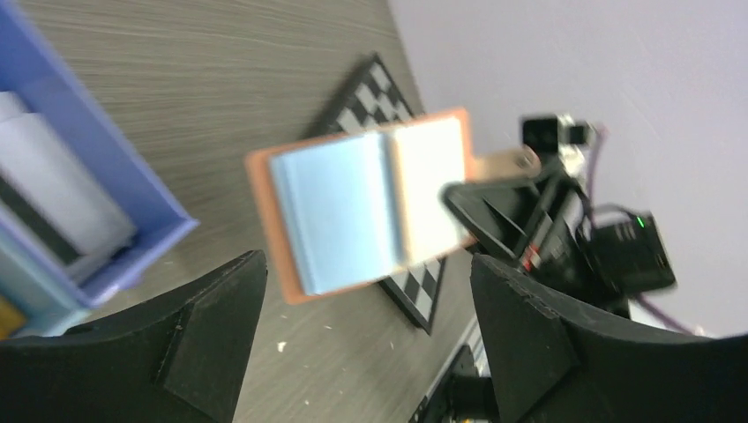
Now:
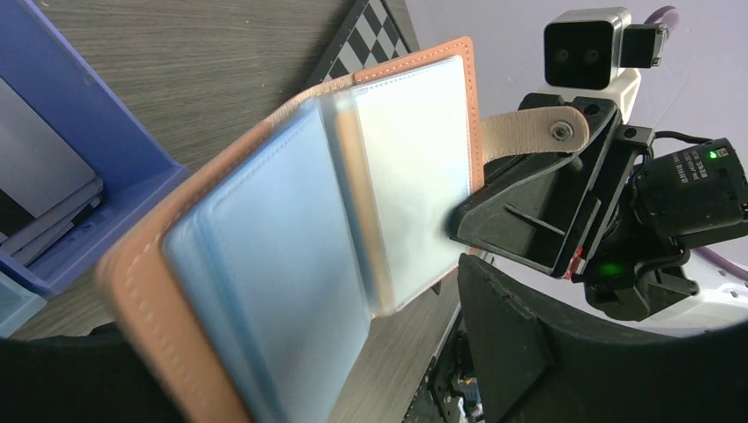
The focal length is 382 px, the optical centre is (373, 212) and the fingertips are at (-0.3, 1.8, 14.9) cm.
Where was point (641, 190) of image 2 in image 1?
[590, 243]
